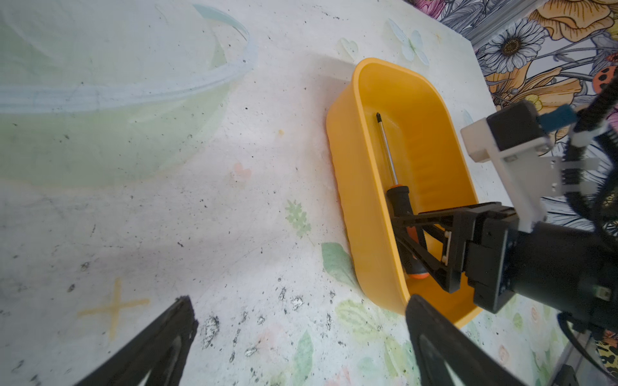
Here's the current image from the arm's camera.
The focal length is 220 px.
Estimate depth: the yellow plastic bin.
Approx. 0.299 metres

